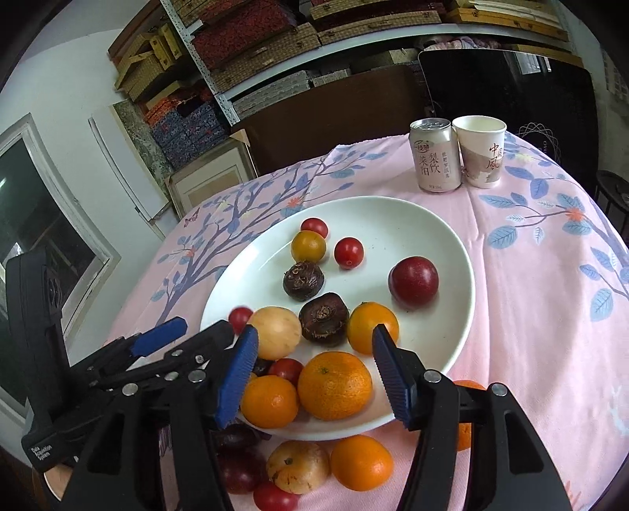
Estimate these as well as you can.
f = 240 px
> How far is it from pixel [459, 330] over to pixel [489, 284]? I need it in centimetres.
~7.5 centimetres.
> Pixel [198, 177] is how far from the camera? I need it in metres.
~1.182 metres.
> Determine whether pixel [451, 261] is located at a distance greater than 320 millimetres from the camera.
No.
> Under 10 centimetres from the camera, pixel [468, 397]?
Yes.
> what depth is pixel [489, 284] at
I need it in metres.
~0.170 metres.
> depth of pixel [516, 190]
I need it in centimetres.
~21.5 centimetres.
